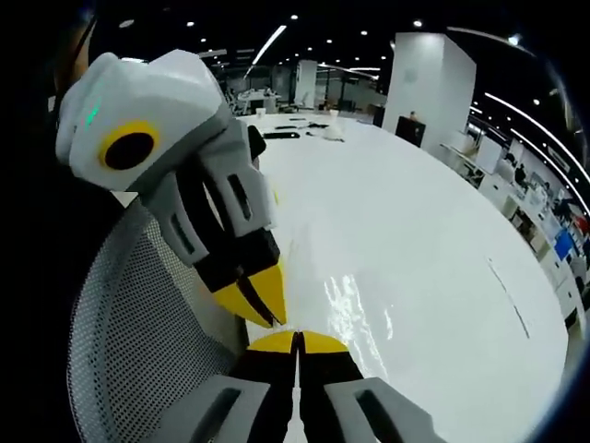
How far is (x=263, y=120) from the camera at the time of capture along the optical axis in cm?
109.0

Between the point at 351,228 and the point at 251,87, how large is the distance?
631.2 cm

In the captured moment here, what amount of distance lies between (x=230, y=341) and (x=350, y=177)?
0.517 metres

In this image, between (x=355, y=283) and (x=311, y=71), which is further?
(x=311, y=71)

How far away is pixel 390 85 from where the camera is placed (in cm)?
199.6

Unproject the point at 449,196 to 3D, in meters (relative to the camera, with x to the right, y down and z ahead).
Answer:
(0.594, -0.157, 0.567)

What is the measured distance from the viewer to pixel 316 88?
4694 millimetres

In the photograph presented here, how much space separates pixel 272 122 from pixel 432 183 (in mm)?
949

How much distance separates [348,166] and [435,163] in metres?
0.717

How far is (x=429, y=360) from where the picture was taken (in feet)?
0.610

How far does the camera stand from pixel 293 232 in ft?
1.165

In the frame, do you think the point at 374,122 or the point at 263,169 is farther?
the point at 374,122

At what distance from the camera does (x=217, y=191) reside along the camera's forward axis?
0.345 feet

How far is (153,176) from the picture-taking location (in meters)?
0.085

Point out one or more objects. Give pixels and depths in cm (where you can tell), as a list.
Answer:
- long glossy white tabletop (415, 268): 31.0 cm
- white table (433, 221): 42.5 cm
- white pillar (427, 83)

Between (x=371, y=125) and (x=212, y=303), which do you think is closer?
(x=212, y=303)

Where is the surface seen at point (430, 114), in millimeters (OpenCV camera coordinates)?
(1710, -1540, 1644)

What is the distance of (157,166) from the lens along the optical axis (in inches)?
3.07
